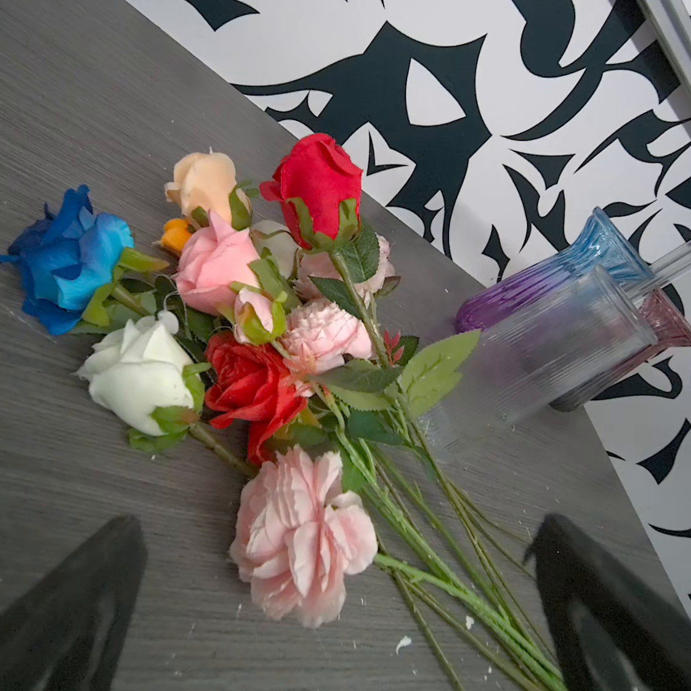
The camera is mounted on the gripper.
In terms of distance from the viewer, the big pink ruffled bloom at pixel [324, 335] is, compared with the purple vase at pixel [603, 248], closer.
Horizontal move in the image needed to bring the big pink ruffled bloom at pixel [324, 335] to the purple vase at pixel [603, 248]: right.
